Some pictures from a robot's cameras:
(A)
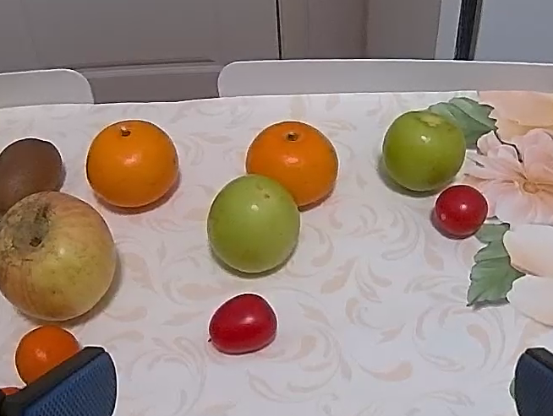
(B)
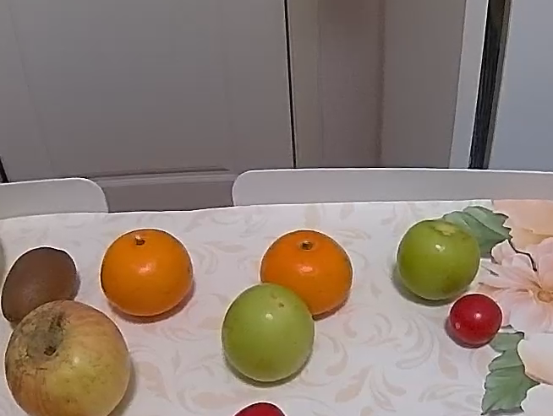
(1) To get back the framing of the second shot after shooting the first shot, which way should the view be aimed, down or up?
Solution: up
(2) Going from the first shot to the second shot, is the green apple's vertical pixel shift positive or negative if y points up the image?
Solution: negative
